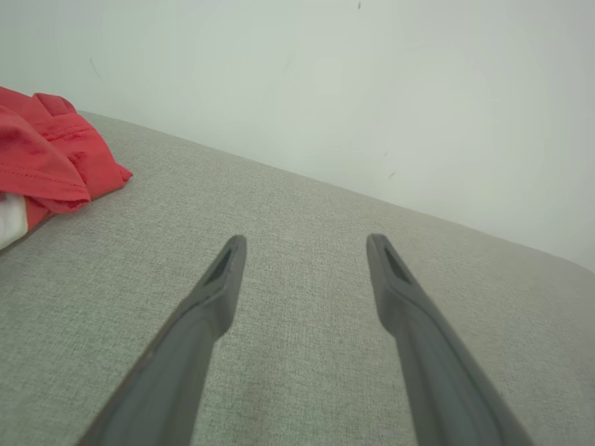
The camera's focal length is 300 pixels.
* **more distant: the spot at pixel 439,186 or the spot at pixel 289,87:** The spot at pixel 439,186.
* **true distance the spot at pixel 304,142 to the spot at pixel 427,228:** 296 mm.
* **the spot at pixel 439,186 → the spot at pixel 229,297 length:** 656 mm.
